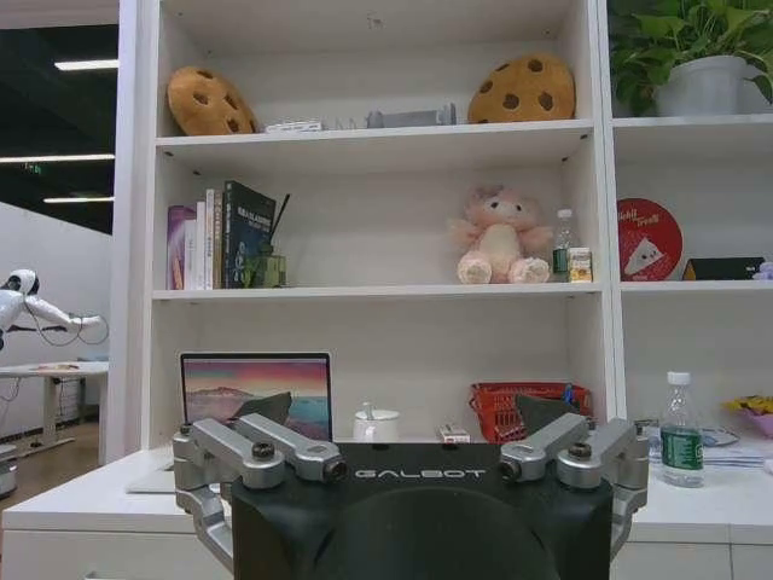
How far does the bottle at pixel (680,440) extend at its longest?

about 178 millimetres

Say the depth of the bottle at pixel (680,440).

about 743 millimetres

